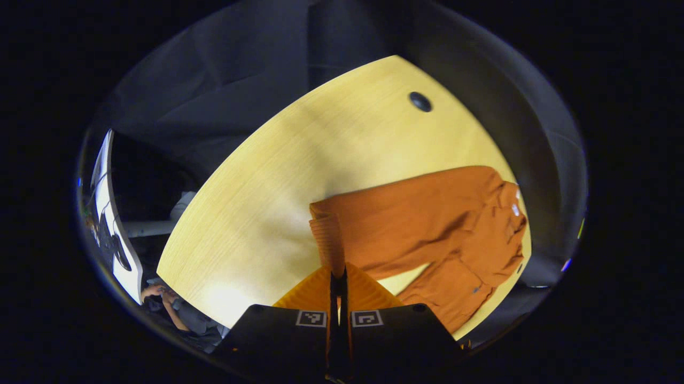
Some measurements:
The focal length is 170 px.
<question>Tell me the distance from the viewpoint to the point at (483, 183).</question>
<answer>25 cm</answer>
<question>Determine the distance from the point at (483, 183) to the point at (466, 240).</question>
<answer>13 cm</answer>
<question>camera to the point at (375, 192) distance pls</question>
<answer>21 cm</answer>
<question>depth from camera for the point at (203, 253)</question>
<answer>16 cm</answer>
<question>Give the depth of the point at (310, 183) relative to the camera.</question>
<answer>20 cm</answer>
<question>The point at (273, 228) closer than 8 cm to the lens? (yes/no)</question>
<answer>no</answer>
